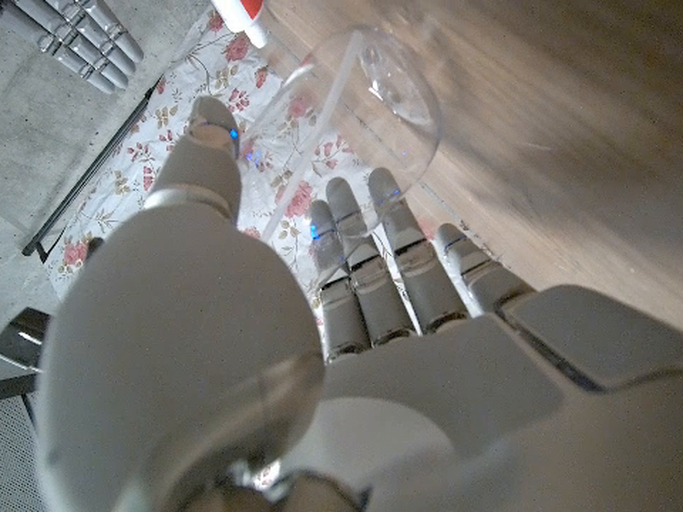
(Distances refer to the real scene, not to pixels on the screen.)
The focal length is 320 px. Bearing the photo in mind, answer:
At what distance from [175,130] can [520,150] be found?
33.05 inches

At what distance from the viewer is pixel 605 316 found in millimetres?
63

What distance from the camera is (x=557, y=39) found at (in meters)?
0.074

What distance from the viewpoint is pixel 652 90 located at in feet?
0.212

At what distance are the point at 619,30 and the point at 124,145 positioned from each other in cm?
99.3

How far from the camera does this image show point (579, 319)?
65 millimetres

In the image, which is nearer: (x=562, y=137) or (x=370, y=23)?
(x=562, y=137)

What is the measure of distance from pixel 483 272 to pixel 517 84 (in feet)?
0.182

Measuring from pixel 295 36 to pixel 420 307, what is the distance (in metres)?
0.272

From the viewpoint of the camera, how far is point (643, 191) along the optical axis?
0.085 m

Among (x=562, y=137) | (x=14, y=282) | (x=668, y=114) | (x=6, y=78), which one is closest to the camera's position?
(x=668, y=114)

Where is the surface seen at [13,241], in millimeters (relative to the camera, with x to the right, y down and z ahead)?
(-943, -39, 902)

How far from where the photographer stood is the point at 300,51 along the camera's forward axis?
1.032 ft

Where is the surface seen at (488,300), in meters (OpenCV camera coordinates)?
(0.048, 0.014, 0.105)

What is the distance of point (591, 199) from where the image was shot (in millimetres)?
106

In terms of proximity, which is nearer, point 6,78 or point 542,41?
point 542,41

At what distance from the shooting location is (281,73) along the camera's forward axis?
0.591 m
